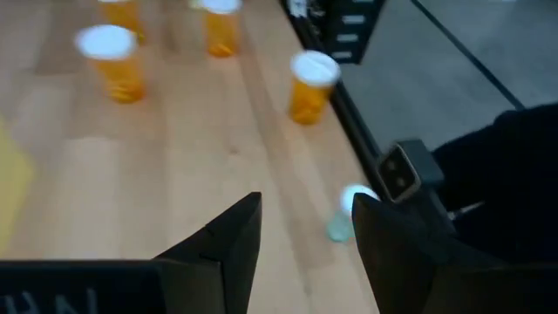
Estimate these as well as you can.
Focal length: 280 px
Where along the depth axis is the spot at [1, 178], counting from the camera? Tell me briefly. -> Somewhere near 215 millimeters.
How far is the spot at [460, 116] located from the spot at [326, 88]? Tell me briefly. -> Roughly 1653 millimeters in a straight line.
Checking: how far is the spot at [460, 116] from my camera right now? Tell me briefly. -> 1598 millimeters, roughly.
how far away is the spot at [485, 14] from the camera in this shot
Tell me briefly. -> About 2365 millimeters from the camera.
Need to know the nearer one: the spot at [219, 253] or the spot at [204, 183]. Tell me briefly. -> The spot at [219, 253] is closest.
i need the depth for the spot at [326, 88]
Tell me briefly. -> Approximately 278 millimeters.
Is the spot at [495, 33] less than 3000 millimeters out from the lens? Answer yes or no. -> yes
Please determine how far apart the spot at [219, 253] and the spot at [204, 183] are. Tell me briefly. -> About 209 millimeters, straight-line.
